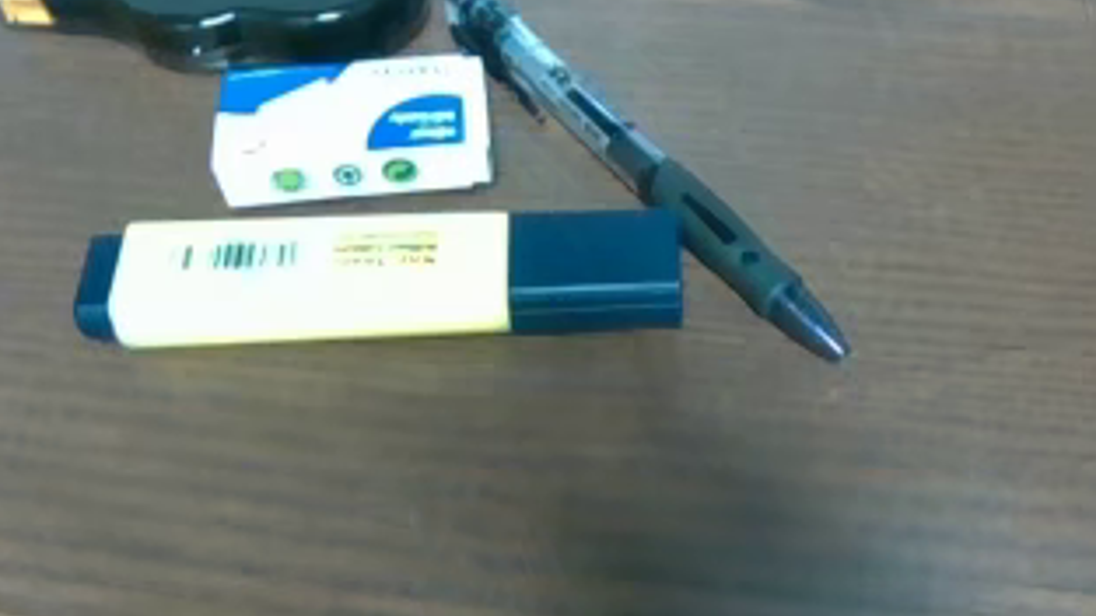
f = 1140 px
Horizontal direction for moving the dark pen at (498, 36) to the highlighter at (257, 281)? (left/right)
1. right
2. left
2
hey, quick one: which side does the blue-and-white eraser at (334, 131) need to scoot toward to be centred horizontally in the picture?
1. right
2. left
1
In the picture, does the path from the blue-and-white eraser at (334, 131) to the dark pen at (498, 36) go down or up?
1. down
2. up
2
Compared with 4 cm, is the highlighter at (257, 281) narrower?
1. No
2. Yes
2
